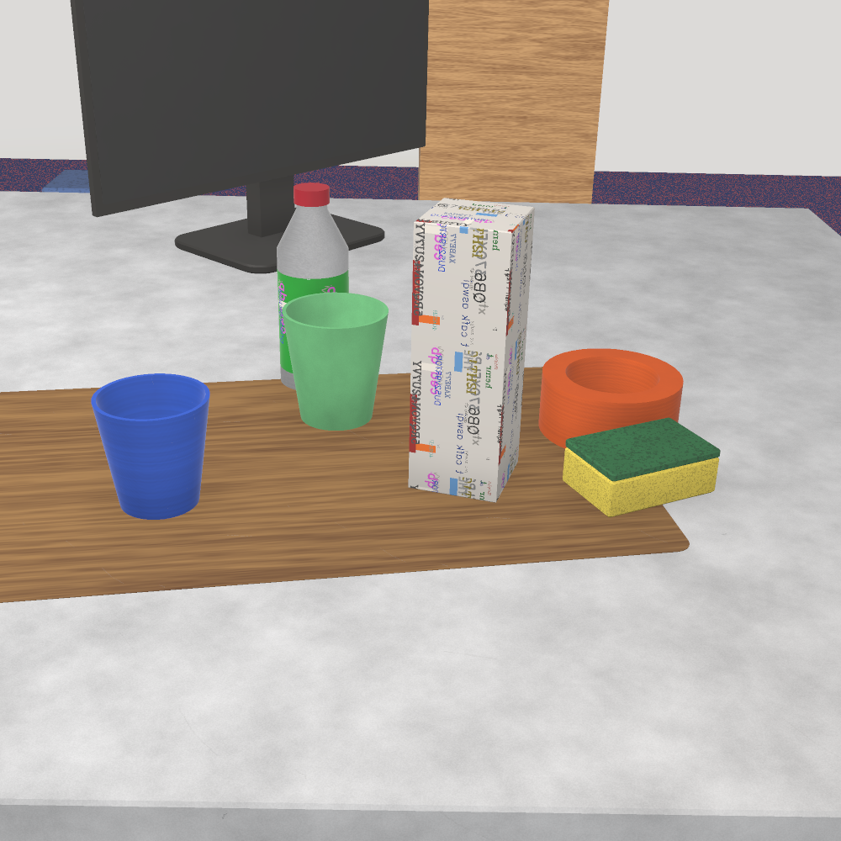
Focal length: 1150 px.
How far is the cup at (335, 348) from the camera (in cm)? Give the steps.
Real size ≈ 11.7 cm
Edge pixels: (335, 293), (335, 430)
Size in pixels = 430 − 293 = 137 px
Depth = focal length × real size / size in pixels = 1150 × 11.7 / 137 = 98.2 cm
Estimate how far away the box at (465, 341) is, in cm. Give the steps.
Real size ≈ 21.2 cm
Edge pixels: (455, 495), (475, 201)
Size in pixels = √((475 − 455)² + (495 − 201)²) = 295 px
Depth = focal length × real size / size in pixels = 1150 × 21.2 / 295 = 82.6 cm
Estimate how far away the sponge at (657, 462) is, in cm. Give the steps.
Real size ≈ 11.4 cm
Edge pixels: (566, 482), (720, 450)
Size in pixels = √((720 − 566)² + (482 − 450)²) = 157 px
Depth = focal length × real size / size in pixels = 1150 × 11.4 / 157 = 83.5 cm
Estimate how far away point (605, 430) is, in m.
0.89
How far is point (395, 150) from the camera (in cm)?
150.6
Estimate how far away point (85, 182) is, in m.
3.05
